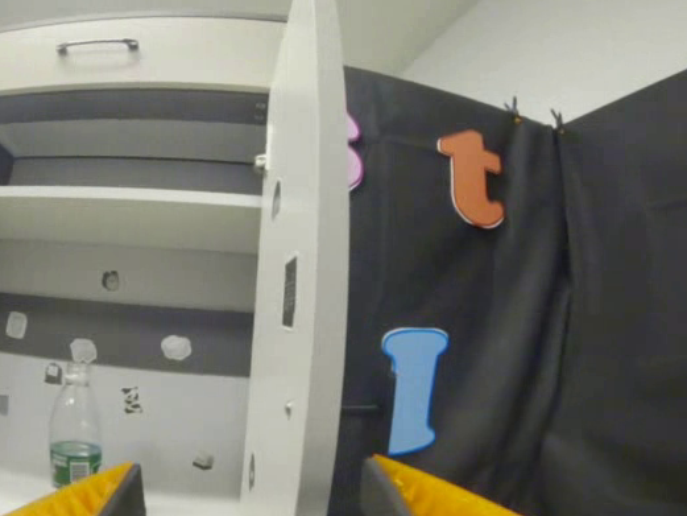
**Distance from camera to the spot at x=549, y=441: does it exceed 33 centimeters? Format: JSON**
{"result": true}

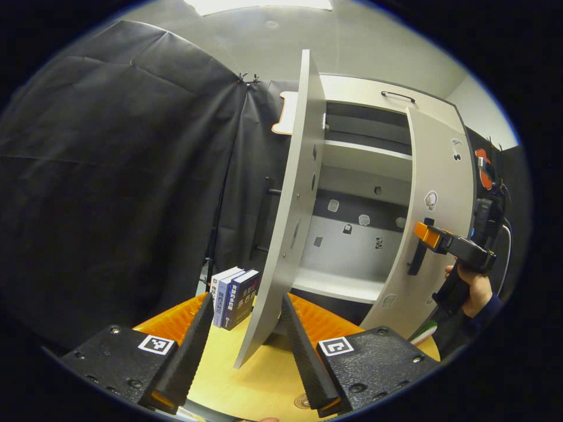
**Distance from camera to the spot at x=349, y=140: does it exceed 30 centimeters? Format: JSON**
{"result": true}

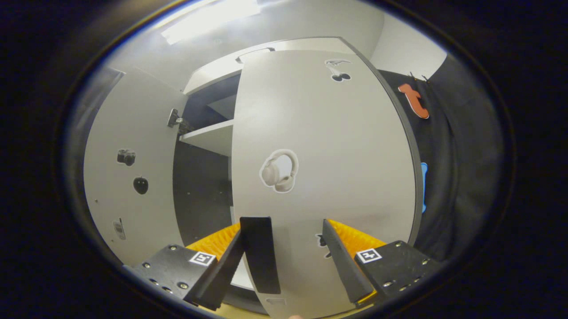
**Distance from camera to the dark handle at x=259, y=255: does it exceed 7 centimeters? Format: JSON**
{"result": true}

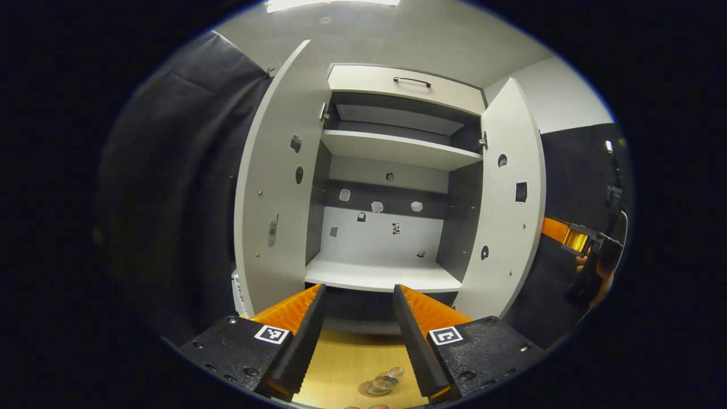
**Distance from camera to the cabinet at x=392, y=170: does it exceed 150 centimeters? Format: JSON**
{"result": false}

